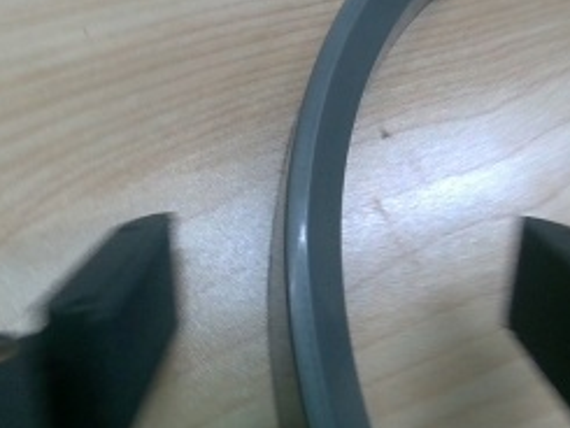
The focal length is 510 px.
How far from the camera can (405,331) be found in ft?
0.361

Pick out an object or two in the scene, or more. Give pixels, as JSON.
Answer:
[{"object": "grey ring", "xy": [312, 252]}]

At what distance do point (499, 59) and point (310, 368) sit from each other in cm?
10.3

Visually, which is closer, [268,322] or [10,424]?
[10,424]

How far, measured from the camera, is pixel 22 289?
10.6 cm

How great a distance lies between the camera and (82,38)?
0.127m

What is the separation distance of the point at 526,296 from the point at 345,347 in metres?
0.033

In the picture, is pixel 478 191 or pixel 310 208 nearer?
pixel 310 208

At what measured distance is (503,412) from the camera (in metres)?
0.106

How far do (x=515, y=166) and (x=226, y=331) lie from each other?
8.3 centimetres

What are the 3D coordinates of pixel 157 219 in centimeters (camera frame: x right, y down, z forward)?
(-2.4, 0.1, 9.5)

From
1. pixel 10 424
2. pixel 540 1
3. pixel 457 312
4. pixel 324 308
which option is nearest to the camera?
pixel 10 424

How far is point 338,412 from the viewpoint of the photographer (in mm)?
82

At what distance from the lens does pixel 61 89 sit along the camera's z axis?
0.122m

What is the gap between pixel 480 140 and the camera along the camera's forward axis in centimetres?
12.8

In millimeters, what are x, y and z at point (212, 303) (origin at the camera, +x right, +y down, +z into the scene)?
(-15, 19, 108)

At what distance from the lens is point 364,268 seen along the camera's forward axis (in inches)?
4.49

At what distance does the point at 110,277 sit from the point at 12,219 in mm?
53
